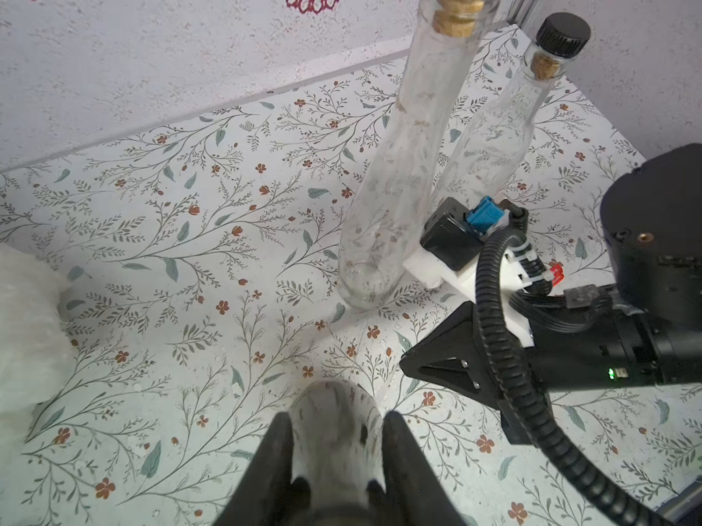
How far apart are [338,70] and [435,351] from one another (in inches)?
20.60

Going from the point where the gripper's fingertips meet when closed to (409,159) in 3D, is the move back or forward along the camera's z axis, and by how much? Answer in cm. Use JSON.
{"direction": "forward", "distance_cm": 7.7}

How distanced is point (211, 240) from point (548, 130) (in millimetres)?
575

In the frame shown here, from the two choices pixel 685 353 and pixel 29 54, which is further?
pixel 29 54

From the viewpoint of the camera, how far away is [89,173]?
0.435 meters

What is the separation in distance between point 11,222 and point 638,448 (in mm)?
844

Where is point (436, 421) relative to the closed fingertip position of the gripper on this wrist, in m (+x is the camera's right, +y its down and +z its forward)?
(0.100, 0.121, 0.246)

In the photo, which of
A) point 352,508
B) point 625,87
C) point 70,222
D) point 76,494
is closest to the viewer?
point 352,508

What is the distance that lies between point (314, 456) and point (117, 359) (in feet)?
1.255

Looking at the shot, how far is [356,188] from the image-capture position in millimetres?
449

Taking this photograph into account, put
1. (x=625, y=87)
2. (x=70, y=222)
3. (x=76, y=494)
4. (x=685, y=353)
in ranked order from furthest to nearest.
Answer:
(x=625, y=87) → (x=70, y=222) → (x=76, y=494) → (x=685, y=353)

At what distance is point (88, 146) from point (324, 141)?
1.254 ft

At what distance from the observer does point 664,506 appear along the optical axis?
0.329 m

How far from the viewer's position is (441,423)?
342mm

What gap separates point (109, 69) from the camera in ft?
1.359

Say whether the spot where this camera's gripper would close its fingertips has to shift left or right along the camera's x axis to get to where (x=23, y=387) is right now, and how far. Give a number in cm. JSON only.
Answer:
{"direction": "left", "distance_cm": 27.0}

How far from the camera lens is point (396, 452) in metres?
0.073

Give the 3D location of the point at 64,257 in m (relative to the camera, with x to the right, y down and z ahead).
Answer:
(-0.387, -0.008, 0.385)

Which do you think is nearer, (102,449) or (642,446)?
(102,449)

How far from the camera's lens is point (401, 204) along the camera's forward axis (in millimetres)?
204

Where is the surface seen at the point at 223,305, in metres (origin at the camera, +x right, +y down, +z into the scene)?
(-0.164, 0.051, 0.374)

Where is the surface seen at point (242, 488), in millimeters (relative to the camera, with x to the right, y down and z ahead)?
(-23, 44, 62)

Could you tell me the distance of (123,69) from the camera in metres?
0.421

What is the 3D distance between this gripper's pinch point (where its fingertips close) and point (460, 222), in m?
0.126

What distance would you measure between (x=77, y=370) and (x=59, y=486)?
4.27 inches

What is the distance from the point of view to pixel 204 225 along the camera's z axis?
1.354 feet

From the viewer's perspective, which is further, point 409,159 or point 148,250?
point 148,250
